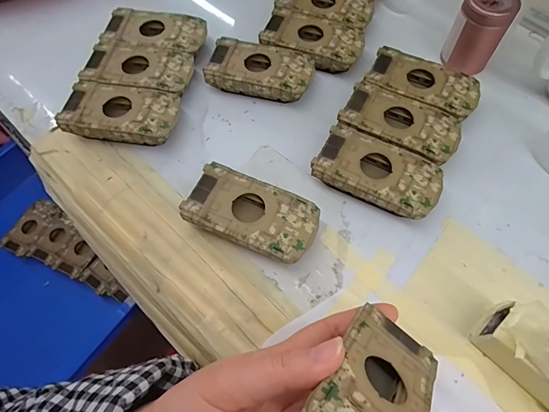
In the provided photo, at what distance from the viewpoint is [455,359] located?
23.6cm

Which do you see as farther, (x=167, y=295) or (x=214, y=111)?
(x=214, y=111)

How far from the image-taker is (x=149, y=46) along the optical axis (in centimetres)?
35.1

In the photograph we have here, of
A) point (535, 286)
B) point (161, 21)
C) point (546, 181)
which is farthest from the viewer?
point (161, 21)

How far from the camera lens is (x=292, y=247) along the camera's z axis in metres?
0.256

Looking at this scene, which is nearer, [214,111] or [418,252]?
[418,252]

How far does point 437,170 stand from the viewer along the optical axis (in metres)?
0.278

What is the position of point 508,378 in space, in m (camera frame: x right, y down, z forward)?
(0.154, 0.113, 0.231)

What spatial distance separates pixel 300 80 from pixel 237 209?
13.9cm

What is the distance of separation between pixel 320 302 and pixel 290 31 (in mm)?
258

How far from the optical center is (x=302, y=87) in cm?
32.3

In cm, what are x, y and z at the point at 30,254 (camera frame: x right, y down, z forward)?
(-38.2, 7.6, 58.1)

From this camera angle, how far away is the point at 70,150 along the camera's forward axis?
32.6 centimetres

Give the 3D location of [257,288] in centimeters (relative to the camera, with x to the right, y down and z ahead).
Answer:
(-1.2, 6.0, 26.2)

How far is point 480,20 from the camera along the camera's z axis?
0.998 ft

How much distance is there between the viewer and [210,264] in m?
0.266

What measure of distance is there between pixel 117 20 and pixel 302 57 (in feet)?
0.623

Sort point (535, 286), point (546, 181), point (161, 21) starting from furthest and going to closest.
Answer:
point (161, 21)
point (546, 181)
point (535, 286)

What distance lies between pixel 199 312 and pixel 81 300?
2.320 feet

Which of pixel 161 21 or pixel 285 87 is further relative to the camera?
pixel 161 21

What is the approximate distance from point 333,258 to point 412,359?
0.096 meters

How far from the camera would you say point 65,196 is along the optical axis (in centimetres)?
31.0

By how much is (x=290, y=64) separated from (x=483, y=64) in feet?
0.616
